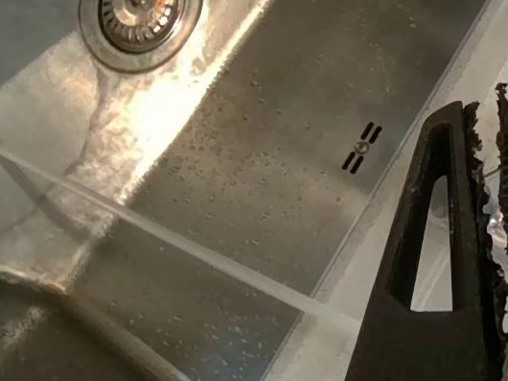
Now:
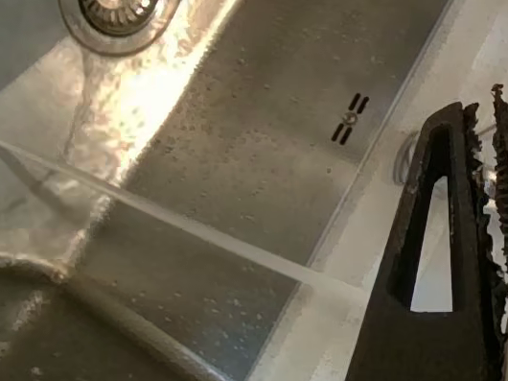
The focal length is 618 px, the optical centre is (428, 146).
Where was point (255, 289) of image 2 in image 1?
[257, 316]
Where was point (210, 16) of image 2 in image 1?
[226, 37]
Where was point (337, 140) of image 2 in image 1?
[348, 169]
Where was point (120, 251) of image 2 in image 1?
[121, 271]
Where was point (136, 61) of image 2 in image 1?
[150, 79]
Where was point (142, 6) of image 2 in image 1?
[160, 24]
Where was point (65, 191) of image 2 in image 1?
[70, 207]
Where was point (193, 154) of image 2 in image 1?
[200, 174]
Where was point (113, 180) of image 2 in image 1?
[118, 198]
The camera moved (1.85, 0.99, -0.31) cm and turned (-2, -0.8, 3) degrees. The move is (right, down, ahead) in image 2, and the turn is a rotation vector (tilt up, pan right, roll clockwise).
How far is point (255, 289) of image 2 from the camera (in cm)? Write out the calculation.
In image 1: (257, 316)
Lens distortion: small
With the camera's turn undone = (257, 316) rotated by (2, 0.8, -3) degrees = (276, 301)
Shift in x = 276 - 255 = 21 px
Pixels from centre = 276 - 428 = -152 px
Depth = (focal length · move right - pixels from centre · move ahead) / shift = (618 · 1.85 - (-152) · (-0.31)) / 21 = (1143.3 - 47.12) / 21 = 1096.18 / 21 = 52.2 cm
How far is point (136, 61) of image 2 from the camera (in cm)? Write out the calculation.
In image 1: (150, 79)
Lens distortion: small
With the camera's turn undone = (150, 79) rotated by (2, 0.8, -3) degrees = (156, 72)
Shift in x = 156 - 136 = 20 px
Pixels from centre = 156 - 428 = -272 px
Depth = (focal length · move right - pixels from centre · move ahead) / shift = (618 · 1.85 - (-272) · (-0.31)) / 20 = (1143.3 - 84.32) / 20 = 1058.98 / 20 = 52.9 cm
